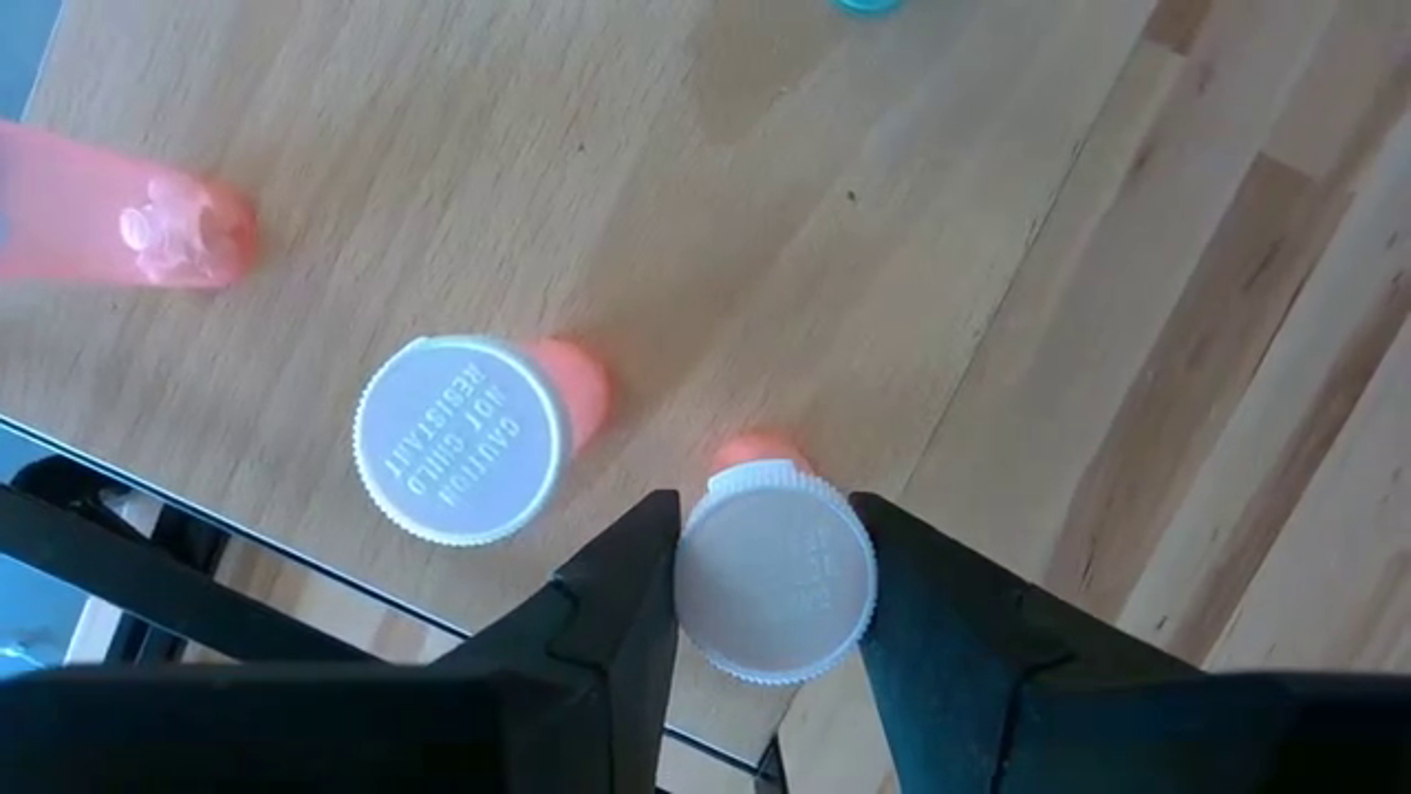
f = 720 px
Assuming the cap at column 777, row 561 stays put, should the pink bottle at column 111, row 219 be carried down or up in the picture to reach it?
down
Would the cap at column 777, row 561 be too wide to fit between fingers spread 2 inches apart? Return a boolean.
false
Toward which side of the frame must the cap at column 777, row 561 be moved to get to the pink bottle? Say left or right.
left
